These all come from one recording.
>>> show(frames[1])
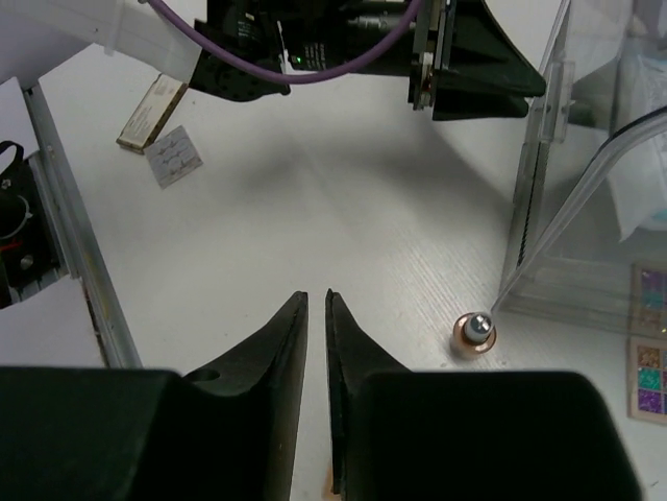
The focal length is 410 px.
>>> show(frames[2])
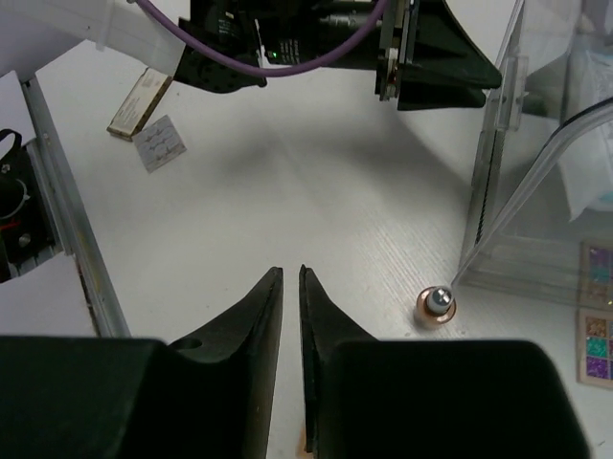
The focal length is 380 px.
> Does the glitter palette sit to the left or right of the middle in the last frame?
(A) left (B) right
B
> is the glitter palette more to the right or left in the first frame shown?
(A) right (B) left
A
